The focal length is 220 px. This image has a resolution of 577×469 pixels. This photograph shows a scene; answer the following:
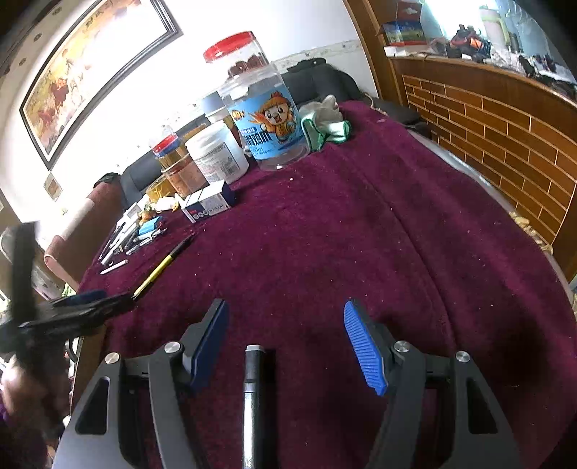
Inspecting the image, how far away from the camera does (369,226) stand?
0.191m

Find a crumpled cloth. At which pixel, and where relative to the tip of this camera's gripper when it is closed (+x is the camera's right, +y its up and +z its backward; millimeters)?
(324,122), offset (59, 233, -192)

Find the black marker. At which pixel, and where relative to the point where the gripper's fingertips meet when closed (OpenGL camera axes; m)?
(252, 390), offset (-0.024, -0.058, 0.010)

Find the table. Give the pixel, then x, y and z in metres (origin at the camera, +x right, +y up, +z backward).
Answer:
[361,234], at (0.066, 0.007, -0.190)

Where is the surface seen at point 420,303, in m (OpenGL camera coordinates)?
(0.090, -0.041, -0.127)

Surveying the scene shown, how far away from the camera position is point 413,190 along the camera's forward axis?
0.177 m

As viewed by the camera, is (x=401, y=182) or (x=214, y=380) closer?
(x=214, y=380)

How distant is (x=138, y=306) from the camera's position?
25.1 cm

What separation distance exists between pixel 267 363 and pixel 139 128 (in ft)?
6.207

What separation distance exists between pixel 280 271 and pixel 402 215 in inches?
4.73

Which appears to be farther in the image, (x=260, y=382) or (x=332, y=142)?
(x=332, y=142)

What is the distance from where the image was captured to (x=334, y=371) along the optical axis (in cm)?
12.4

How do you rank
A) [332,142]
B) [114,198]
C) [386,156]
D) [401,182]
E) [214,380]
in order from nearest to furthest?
[214,380] → [401,182] → [386,156] → [332,142] → [114,198]

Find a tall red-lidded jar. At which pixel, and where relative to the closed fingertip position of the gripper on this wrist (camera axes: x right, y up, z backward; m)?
(263, 104), offset (-0.035, 0.230, -0.136)

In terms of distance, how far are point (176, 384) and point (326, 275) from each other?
0.142 meters

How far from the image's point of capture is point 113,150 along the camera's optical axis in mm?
1325

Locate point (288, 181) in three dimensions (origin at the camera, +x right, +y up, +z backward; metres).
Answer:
(0.002, 0.086, -0.303)

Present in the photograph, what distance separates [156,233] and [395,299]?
1.281 ft

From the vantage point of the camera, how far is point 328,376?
0.123 m

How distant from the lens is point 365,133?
0.284 meters

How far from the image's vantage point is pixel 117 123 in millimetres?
1190
